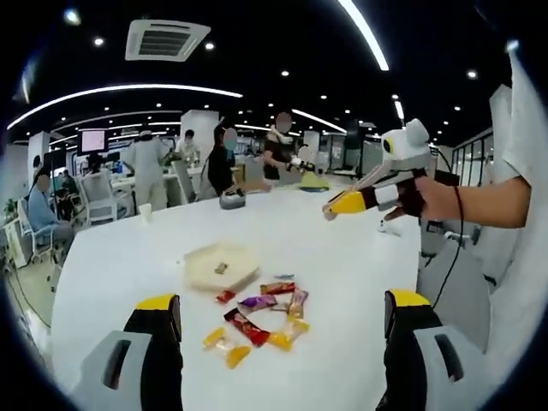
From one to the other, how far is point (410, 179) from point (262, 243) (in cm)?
51.0

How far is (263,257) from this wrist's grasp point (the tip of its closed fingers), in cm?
43.1

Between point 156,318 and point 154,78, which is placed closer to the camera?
point 156,318

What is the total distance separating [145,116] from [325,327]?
6678 mm

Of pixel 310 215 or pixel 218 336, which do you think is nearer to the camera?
pixel 218 336

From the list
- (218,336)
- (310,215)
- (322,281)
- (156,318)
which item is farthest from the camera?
(310,215)

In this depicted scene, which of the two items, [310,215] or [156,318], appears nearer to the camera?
[156,318]

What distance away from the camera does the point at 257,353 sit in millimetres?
239

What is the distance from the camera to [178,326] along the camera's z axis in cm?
7.7

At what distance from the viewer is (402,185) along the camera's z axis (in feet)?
0.69

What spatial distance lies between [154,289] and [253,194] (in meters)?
1.01

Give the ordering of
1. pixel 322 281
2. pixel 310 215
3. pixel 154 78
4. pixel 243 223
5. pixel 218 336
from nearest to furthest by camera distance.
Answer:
pixel 218 336 → pixel 322 281 → pixel 243 223 → pixel 310 215 → pixel 154 78

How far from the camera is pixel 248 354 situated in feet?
0.77

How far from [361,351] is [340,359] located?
45 millimetres

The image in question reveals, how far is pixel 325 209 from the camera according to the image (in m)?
0.26

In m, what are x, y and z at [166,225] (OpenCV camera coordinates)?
(-0.511, 0.068, 0.708)

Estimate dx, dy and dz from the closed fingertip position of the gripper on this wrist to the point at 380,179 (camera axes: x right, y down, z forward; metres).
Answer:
(0.156, -0.098, 0.118)

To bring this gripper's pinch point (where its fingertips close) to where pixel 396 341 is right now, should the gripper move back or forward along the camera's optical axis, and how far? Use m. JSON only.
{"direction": "back", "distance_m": 0.072}

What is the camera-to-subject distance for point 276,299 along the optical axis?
0.38 m

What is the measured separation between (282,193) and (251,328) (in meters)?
1.16

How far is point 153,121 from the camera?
448.8 centimetres

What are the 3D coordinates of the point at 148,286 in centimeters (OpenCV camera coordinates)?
(-33.6, 19.5, 34.8)

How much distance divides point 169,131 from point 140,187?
175.65 inches

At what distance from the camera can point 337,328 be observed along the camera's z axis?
0.29 m

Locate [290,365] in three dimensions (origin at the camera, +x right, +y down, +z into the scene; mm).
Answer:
(19, 254, 218)

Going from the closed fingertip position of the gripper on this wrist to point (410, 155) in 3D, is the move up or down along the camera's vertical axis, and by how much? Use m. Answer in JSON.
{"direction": "up", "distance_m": 0.129}

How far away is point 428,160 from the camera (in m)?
0.19
